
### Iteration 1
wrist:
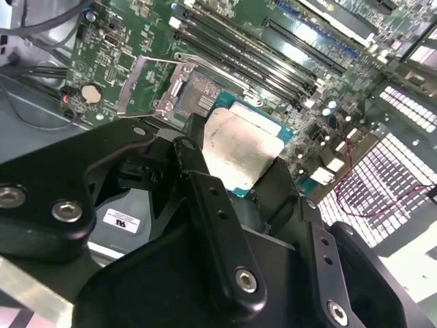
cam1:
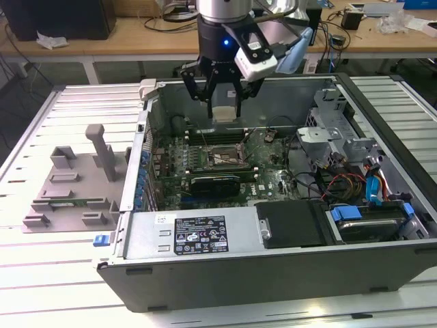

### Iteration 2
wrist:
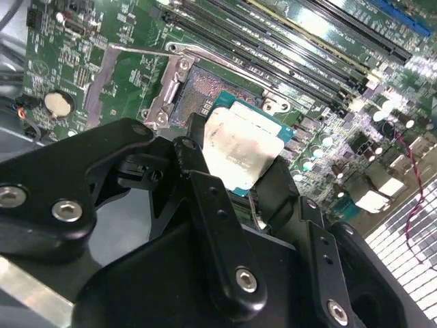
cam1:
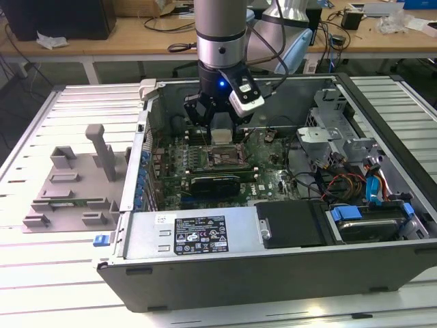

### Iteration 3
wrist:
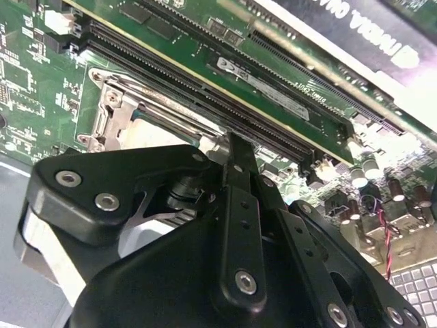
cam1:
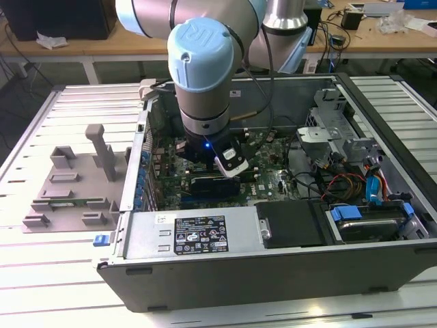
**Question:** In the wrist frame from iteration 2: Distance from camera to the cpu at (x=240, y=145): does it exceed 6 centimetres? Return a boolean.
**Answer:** True

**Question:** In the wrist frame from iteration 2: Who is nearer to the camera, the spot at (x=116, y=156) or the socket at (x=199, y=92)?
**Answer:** The spot at (x=116, y=156)

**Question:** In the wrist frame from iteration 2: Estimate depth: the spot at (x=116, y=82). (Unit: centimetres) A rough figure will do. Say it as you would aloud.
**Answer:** Twenty-one centimetres

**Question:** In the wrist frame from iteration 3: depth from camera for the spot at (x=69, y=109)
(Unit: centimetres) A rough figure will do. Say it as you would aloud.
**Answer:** Seventeen centimetres

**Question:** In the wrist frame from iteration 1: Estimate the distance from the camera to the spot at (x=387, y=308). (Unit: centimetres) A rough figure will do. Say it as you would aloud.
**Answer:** Nine centimetres

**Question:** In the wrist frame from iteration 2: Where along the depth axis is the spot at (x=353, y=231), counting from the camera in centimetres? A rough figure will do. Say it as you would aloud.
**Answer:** Twelve centimetres

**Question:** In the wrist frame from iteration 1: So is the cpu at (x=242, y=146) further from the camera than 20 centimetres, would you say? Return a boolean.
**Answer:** False

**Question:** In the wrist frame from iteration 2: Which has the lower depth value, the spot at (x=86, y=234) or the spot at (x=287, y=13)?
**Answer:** The spot at (x=86, y=234)

